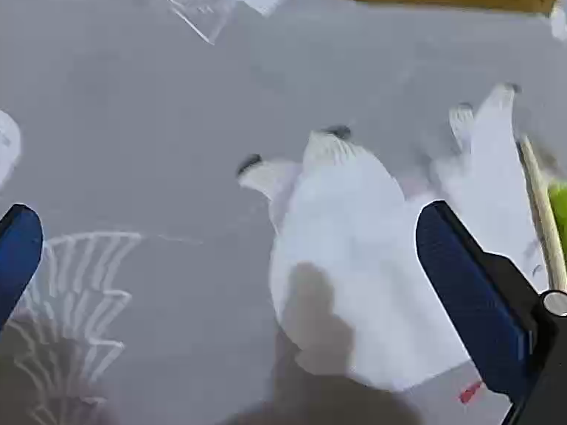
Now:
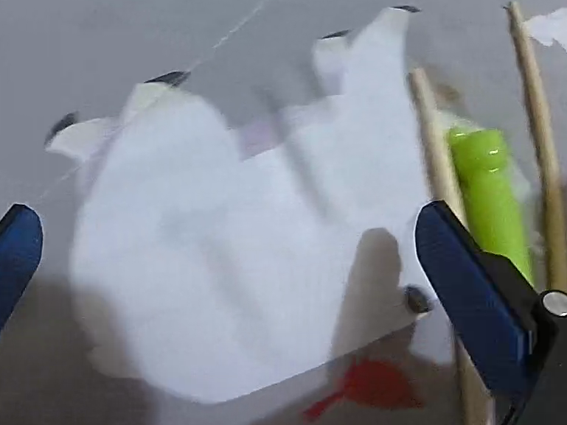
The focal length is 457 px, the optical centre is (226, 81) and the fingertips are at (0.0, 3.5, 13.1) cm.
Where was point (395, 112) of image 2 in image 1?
[510, 170]
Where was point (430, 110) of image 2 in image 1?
[534, 170]
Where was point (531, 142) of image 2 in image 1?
out of view
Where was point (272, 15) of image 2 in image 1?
[411, 84]
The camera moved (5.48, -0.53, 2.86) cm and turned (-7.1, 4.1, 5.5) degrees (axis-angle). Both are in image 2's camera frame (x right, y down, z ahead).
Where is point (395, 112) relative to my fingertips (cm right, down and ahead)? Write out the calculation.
Match in image 1: (510, 170)
Lens distortion: too large to triangulate
Depth ≈ 15.2 cm
Right of the camera ≈ 5.9 cm
Down from the camera ≈ 1.1 cm
Offset = (right, down, depth) − fingertips = (5.9, 1.1, 15.2) − (0.0, 3.5, 13.1) = (5.9, -2.4, 2.1) cm
Between the fingers? no
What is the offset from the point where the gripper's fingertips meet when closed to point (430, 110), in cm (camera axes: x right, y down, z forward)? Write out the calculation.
Match in image 1: (534, 170)
Lens distortion: too large to triangulate
Depth ≈ 15.0 cm
Right of the camera ≈ 7.2 cm
Down from the camera ≈ 1.0 cm
Offset = (right, down, depth) − fingertips = (7.2, 1.0, 15.0) − (0.0, 3.5, 13.1) = (7.2, -2.5, 1.9) cm
Between the fingers? no
